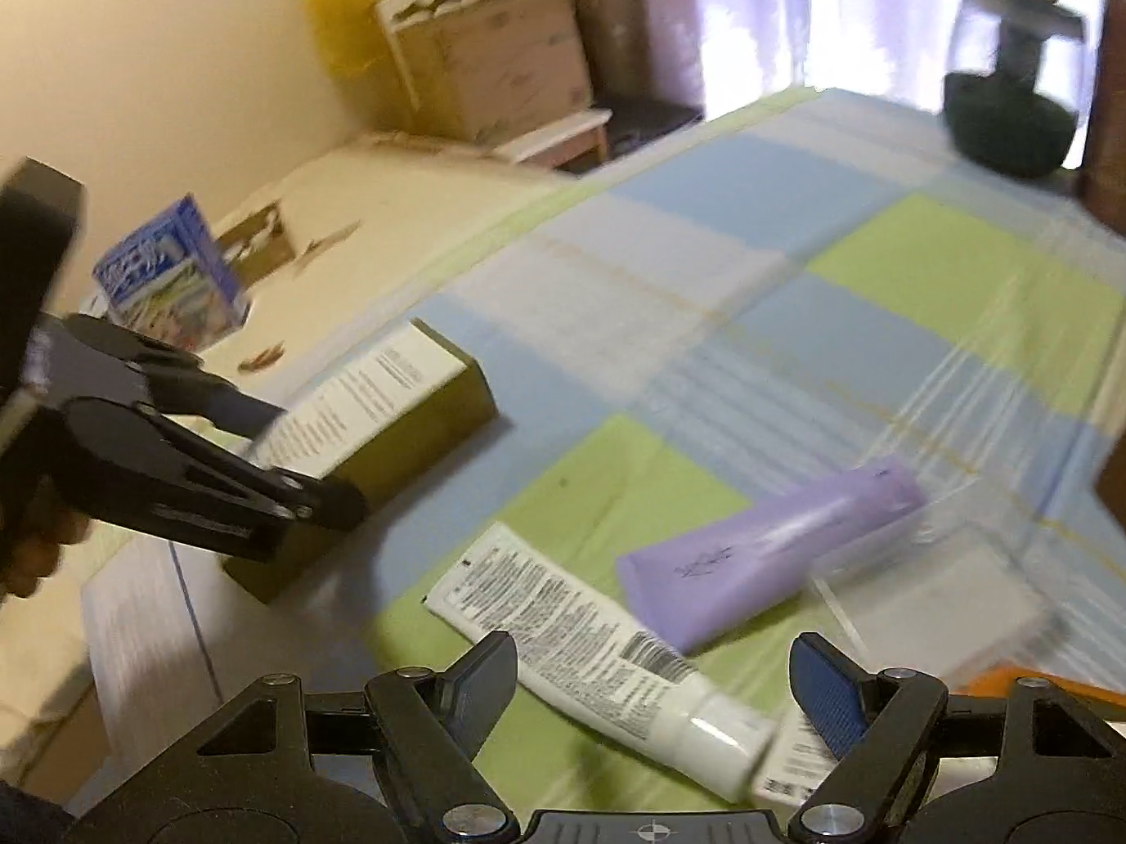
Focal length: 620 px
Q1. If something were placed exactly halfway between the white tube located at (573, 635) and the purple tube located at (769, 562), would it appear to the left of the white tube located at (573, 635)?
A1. no

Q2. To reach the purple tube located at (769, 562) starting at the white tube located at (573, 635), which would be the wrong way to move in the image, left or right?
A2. left

